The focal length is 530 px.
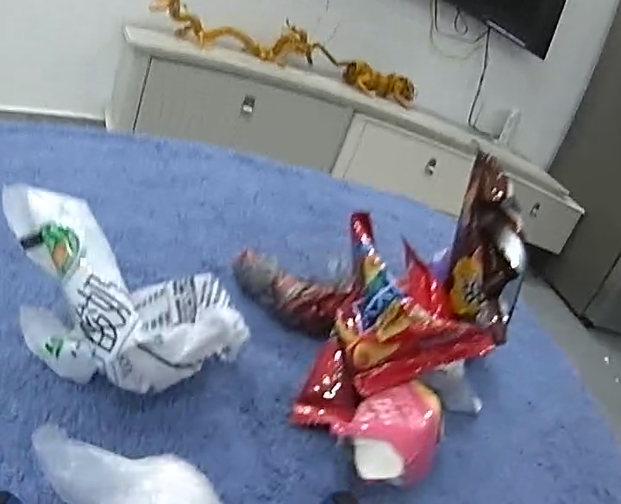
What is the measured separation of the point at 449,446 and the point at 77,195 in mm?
260

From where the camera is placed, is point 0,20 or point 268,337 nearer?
point 268,337

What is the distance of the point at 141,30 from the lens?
4.470ft

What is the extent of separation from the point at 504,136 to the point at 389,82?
66.7cm

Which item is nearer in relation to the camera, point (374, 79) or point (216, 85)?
point (216, 85)

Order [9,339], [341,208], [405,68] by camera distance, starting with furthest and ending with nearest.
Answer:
1. [405,68]
2. [341,208]
3. [9,339]

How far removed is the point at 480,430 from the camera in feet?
0.88

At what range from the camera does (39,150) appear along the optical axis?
1.136 feet

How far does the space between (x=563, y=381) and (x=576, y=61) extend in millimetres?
2189

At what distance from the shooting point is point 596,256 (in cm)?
200.1

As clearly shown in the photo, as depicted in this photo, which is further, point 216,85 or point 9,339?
point 216,85

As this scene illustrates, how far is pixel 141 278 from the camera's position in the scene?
0.852 feet

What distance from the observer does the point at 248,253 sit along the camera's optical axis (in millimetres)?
284

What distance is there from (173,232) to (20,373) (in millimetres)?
149

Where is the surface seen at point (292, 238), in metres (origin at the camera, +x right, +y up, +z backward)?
(-0.012, 0.009, -0.362)

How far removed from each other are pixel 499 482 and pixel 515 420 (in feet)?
0.20

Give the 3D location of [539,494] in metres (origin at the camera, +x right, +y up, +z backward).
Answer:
(0.131, -0.118, -0.245)

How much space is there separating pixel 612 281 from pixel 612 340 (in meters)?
0.31

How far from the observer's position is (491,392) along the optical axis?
0.30 metres

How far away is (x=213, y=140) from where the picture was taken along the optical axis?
55.69 inches

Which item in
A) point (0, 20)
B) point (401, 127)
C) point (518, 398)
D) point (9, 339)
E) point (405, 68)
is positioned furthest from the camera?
point (405, 68)

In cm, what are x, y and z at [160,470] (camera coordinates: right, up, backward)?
(-4.0, -6.0, -13.2)

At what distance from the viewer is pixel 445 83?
1896 mm
